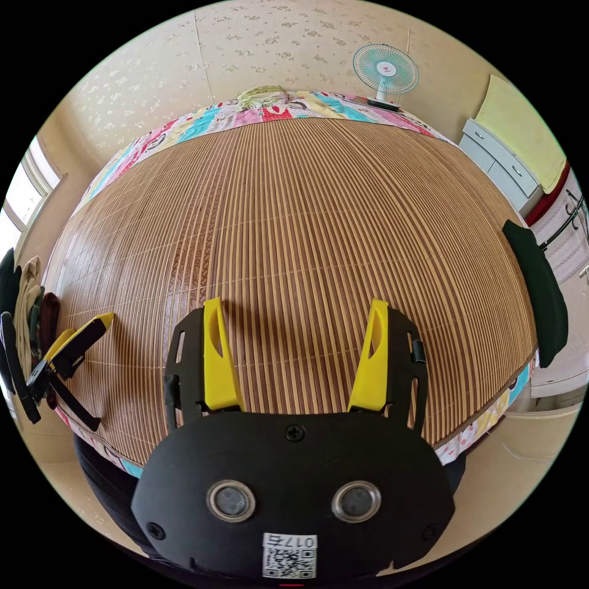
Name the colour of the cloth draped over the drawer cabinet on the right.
The cloth is pale yellow.
Which is farther out, pixel 372,178 or the mat at 306,233?
Pixel 372,178.
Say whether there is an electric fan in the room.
Yes, there is.
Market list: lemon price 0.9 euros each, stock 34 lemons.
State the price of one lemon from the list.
0.9 euros
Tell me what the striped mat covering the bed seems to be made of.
Bamboo or wooden strips
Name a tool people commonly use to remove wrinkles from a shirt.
An iron
